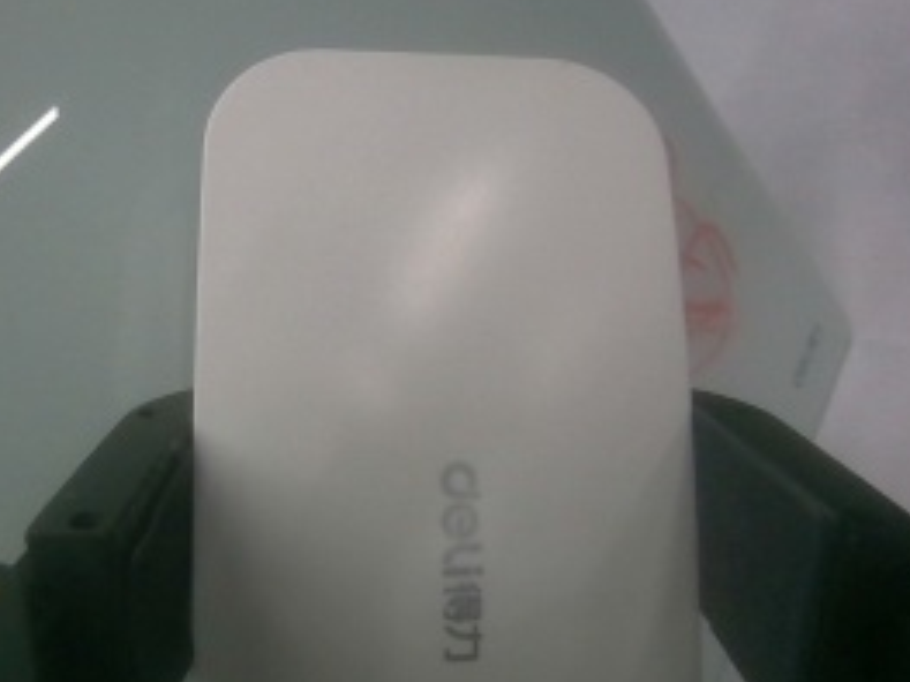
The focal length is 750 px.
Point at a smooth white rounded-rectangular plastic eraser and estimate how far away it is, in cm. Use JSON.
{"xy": [444, 583], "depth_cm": 7.7}
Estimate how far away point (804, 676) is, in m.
0.068
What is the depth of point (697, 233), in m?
0.180
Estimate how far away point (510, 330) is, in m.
0.086
